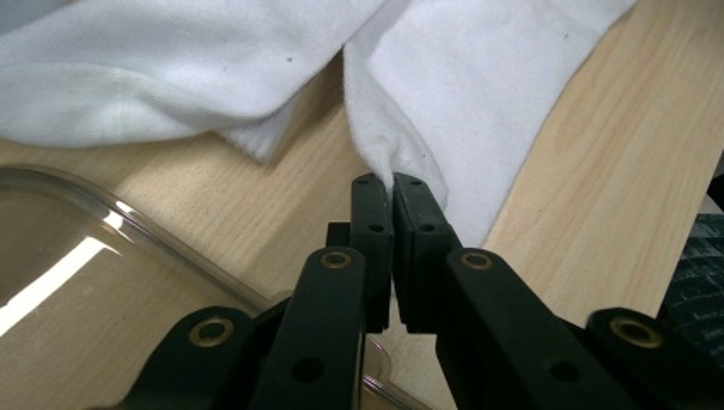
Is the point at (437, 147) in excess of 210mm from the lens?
no
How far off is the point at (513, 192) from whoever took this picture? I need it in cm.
roughly 14.0cm
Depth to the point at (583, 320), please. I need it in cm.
roughly 13.4cm
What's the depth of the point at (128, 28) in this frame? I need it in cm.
roughly 10.4cm
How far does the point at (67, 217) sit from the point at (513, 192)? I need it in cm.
roughly 15.0cm
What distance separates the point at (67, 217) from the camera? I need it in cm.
roughly 11.2cm
